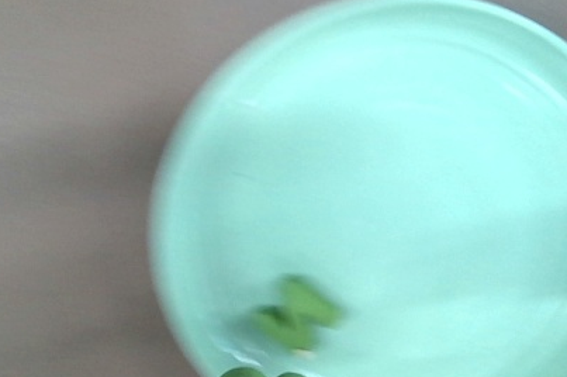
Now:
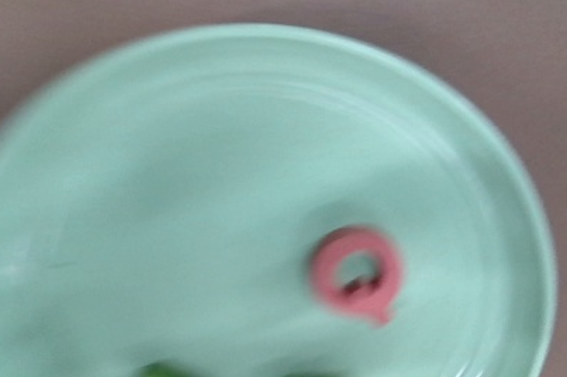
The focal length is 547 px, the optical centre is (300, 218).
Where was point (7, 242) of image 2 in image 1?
[211, 147]
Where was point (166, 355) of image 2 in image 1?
[305, 270]
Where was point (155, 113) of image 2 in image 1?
[347, 60]
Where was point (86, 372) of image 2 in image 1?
[240, 273]
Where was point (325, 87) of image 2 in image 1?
[485, 57]
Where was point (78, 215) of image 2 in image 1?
[266, 136]
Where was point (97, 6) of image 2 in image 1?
out of view
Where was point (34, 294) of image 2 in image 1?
[216, 197]
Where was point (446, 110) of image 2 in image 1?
out of view
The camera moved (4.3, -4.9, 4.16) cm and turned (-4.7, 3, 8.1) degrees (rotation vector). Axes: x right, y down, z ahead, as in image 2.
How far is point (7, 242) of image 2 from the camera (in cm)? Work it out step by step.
In image 1: (211, 147)
Lens distortion: small
Corrected for the turn = (211, 147) rotated by (4.7, -3, -8.1) degrees = (167, 116)
Parallax in x = 167 - 7 = 160 px
Pixels from centre = 167 - 300 = -133 px
Depth = (focal length * move right - pixels from centre * move ahead) / parallax = (547 * 4.3 - (-133) * 4.16) / 160 = (2352.1 - (-553.28)) / 160 = 2905.38 / 160 = 18.2 cm
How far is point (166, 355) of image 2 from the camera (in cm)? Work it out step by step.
In image 1: (305, 270)
Lens distortion: small
Corrected for the turn = (305, 270) rotated by (4.7, -3, -8.1) degrees = (281, 226)
Parallax in y = 226 - 355 = -129 px
Pixels from centre = 226 - 218 = 8 px
Depth = (focal length * move down - pixels from centre * move ahead) / parallax = (547 * (-4.9) - 8 * 4.16) / (-129) = (-2680.3 - 33.28) / (-129) = -2713.58 / (-129) = 21.0 cm
